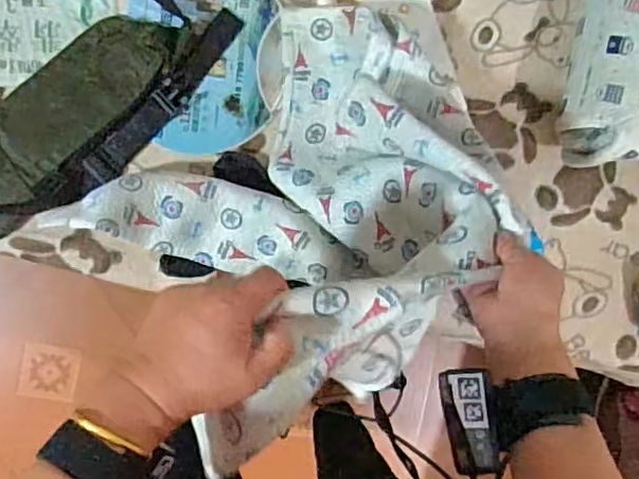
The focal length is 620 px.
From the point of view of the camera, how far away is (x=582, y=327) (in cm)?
80.2

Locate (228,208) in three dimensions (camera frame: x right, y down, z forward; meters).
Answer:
(-0.102, -0.035, 0.683)

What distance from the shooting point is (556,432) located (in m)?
0.412

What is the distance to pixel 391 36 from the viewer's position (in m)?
0.667

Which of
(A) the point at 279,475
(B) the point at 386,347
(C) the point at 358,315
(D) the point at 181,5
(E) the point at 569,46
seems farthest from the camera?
(A) the point at 279,475

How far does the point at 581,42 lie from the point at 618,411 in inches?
28.61

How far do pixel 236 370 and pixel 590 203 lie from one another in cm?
59.4

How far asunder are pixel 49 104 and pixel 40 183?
8.9 centimetres

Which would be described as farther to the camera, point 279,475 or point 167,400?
point 279,475

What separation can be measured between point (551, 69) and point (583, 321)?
0.322m

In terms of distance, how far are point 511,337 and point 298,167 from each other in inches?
13.17

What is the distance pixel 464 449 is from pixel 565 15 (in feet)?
1.945

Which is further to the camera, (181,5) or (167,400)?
(181,5)

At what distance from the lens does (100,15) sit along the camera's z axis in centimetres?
70.1

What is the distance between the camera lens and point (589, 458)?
394 millimetres

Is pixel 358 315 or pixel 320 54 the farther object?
pixel 320 54

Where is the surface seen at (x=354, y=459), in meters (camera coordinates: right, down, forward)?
(0.053, 0.339, 0.962)

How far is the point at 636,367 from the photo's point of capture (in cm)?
81.0

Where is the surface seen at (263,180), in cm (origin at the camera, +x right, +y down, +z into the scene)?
(-6.7, -7.0, 73.0)

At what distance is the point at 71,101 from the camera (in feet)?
2.239

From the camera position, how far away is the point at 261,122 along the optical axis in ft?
2.418

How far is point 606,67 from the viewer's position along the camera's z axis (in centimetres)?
71.5

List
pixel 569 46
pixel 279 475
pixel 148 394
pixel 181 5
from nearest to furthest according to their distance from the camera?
pixel 148 394
pixel 181 5
pixel 569 46
pixel 279 475
